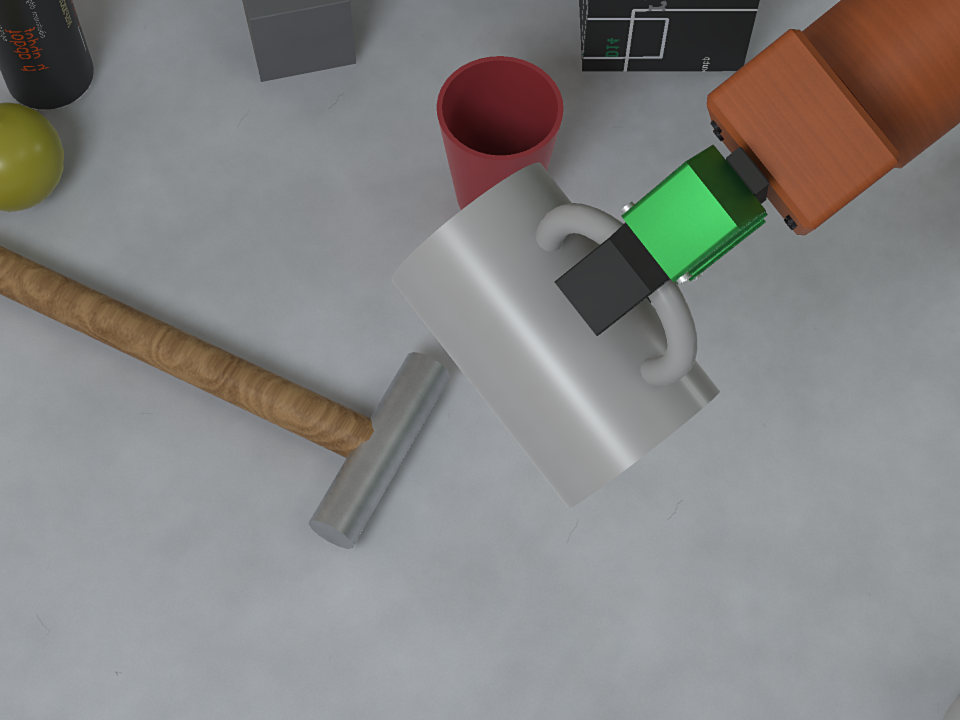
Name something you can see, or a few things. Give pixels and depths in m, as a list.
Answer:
- mug (545, 344): 0.552 m
- cup (496, 122): 0.949 m

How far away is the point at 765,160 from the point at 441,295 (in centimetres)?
12.3

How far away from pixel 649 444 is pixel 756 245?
43.0cm

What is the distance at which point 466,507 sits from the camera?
2.885 feet

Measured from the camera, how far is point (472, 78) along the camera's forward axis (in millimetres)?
914

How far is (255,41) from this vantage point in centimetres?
97.1

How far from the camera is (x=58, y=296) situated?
90.8 cm

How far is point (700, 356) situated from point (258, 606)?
28.0 centimetres

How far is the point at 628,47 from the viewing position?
3.247 feet

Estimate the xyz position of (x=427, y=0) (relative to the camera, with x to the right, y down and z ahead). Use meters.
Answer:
(-0.033, -0.226, 1.036)

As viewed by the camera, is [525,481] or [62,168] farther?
[62,168]

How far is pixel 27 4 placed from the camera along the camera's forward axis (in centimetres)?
90.7

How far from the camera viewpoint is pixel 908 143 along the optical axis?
536mm

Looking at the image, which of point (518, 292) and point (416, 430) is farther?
point (416, 430)

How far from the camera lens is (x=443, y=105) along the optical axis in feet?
2.947

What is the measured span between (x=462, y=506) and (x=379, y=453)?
0.178ft

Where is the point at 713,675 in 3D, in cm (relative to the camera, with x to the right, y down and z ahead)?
(11.9, 16.1, 83.8)
